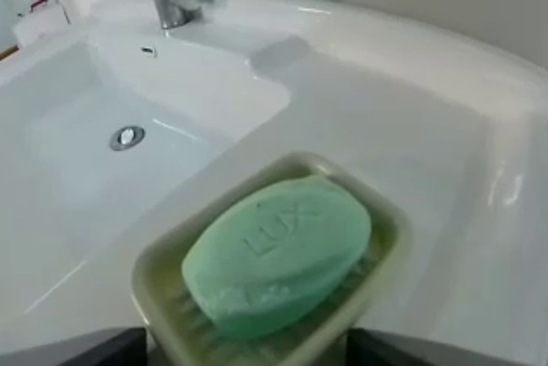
- width of the green soap bar at <288, 243>: 6 centimetres
